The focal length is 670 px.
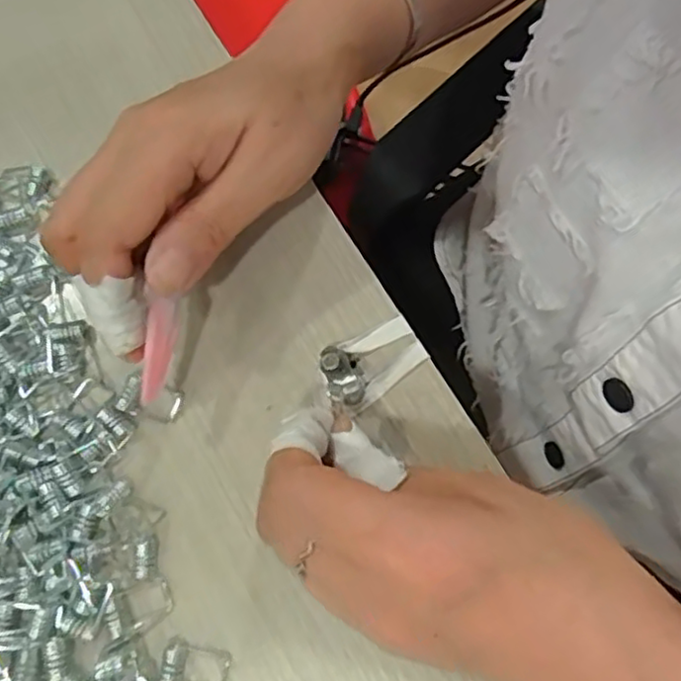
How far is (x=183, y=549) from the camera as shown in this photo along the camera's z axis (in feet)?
0.83

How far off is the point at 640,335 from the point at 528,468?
145mm

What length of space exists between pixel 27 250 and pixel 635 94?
0.24m

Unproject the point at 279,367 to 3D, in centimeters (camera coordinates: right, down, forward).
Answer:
(-2.4, 1.0, 26.6)

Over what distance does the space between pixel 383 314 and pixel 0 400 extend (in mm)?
148

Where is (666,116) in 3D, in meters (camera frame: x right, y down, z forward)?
(0.104, -0.071, 0.205)

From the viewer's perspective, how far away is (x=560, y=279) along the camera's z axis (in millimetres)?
266

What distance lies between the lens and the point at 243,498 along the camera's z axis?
25.6cm

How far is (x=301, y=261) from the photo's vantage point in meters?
0.28

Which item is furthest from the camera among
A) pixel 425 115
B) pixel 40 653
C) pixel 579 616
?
pixel 425 115

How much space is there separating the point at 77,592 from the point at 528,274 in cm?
21.2

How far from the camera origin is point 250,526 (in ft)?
0.83

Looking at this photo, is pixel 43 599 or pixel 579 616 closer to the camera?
pixel 579 616

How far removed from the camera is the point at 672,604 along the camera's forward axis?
0.621 ft

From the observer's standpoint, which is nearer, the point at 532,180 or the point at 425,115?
the point at 532,180

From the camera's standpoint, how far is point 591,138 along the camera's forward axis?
21.9 cm

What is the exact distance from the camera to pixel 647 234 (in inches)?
8.72

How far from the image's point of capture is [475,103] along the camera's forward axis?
0.40 metres

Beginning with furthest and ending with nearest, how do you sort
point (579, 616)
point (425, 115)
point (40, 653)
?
point (425, 115) > point (40, 653) > point (579, 616)

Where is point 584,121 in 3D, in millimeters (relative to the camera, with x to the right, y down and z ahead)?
(83, -74, 220)

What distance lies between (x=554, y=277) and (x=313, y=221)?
0.10 meters

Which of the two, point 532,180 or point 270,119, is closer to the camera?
point 270,119
